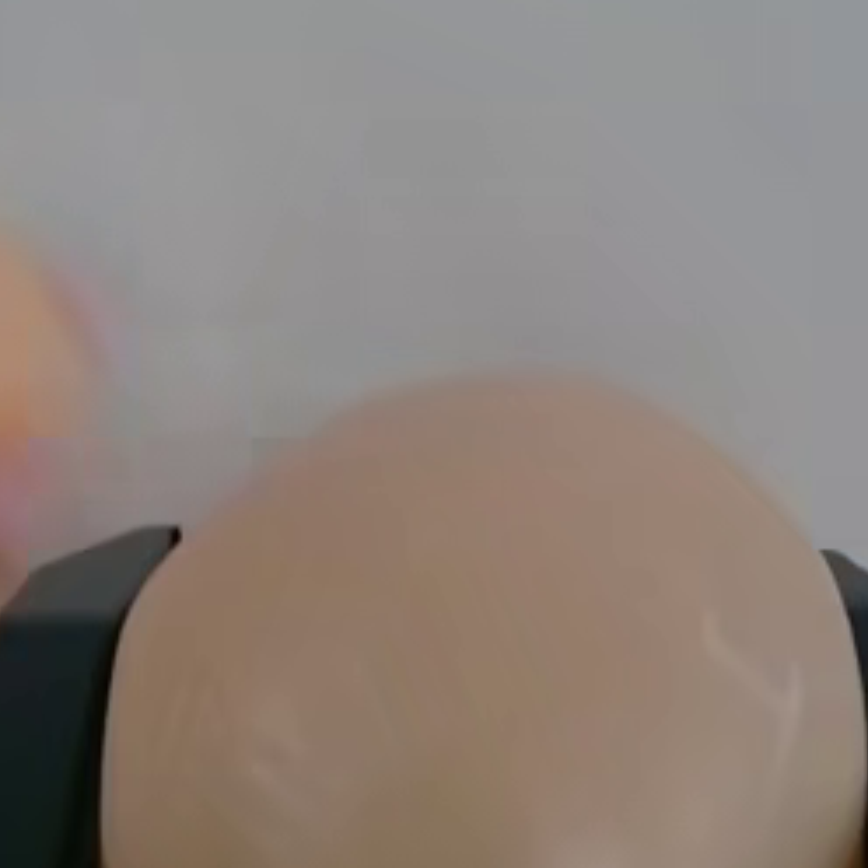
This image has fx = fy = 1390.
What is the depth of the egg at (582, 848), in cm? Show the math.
Real span: about 3.5 cm
Endpoints: (106, 848), (855, 848)
Apparent span = 855 - 106 = 749 px
Depth = focal length * real span / apparent span = 1390 * 3.5 / 749 = 6.5 cm
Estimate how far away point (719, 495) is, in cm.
7.4
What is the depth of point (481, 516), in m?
0.068
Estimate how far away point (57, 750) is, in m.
0.065
